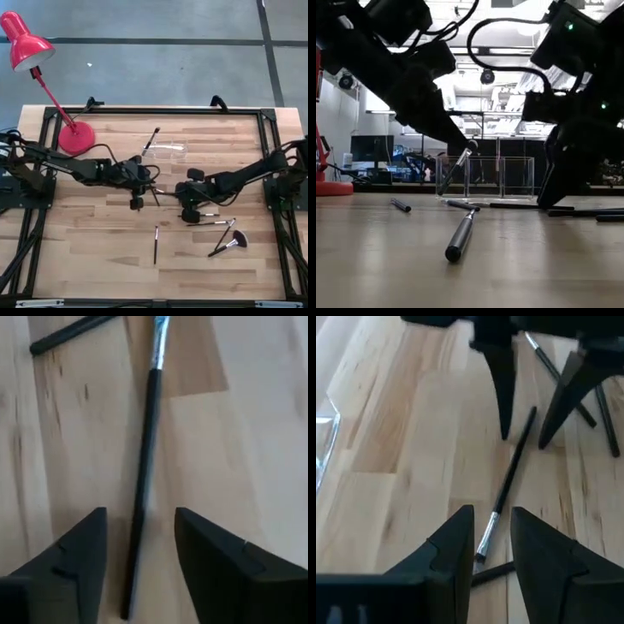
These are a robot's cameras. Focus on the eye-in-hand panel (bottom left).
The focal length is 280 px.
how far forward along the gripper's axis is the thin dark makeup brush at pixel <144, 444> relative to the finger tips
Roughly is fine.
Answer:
2 cm.
